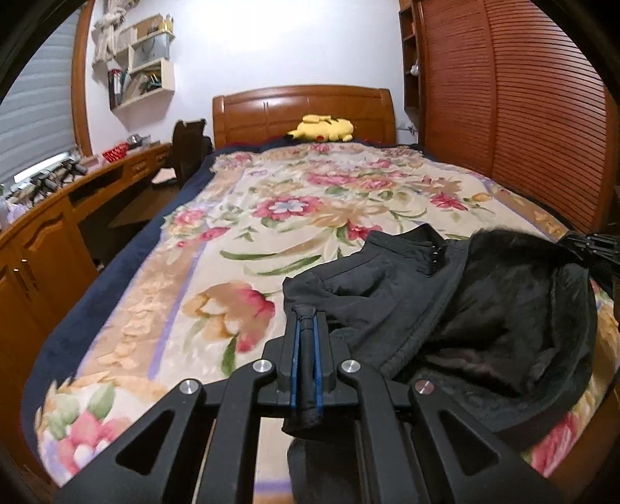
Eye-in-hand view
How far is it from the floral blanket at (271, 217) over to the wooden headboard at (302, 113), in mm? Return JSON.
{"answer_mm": 1379}
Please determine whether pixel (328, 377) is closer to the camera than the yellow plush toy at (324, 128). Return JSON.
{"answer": true}
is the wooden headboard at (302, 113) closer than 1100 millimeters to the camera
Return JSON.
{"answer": false}
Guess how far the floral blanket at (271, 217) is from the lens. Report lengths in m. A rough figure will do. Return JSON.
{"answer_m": 0.64}
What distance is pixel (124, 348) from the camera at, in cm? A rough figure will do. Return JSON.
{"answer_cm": 27}
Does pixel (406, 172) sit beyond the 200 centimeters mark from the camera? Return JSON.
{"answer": false}
